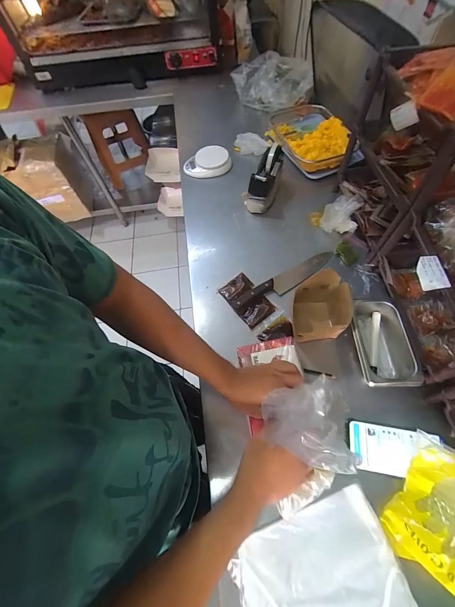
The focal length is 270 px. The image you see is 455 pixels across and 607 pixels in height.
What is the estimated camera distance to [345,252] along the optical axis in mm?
688

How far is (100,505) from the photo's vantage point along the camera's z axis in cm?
26.0

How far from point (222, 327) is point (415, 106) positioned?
567 mm

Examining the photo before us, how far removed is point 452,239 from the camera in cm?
44.6

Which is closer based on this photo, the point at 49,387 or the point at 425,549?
the point at 49,387

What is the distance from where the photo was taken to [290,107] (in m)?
0.968

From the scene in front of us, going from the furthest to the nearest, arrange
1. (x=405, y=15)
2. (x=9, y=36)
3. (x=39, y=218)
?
1. (x=9, y=36)
2. (x=405, y=15)
3. (x=39, y=218)

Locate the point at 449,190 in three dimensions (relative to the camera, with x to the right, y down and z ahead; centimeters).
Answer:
(38.0, -19.7, 42.6)

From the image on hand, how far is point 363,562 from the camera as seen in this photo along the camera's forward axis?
439 millimetres

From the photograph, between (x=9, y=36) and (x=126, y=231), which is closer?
(x=9, y=36)

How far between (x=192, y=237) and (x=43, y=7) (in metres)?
1.636

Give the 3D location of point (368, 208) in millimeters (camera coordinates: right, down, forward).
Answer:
(372, -255, 670)

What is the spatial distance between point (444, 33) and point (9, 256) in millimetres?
898

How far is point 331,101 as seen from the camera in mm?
984

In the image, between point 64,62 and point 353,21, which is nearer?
point 353,21

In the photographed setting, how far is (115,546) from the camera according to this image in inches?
11.28

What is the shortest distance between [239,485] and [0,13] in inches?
75.68

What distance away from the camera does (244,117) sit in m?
1.051

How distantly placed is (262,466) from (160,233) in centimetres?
192.1

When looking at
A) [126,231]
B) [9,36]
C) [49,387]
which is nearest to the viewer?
[49,387]

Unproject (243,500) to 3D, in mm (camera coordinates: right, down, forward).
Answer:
(23, 235, 360)

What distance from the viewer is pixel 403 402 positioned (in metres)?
0.554

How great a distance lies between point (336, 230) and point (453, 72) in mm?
374
